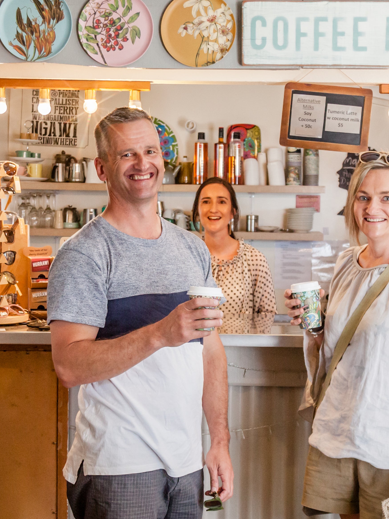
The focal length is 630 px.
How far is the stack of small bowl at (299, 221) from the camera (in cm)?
516.4
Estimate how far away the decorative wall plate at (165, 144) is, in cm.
518.8
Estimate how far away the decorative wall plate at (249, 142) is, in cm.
519.9
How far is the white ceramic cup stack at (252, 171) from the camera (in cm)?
505.5
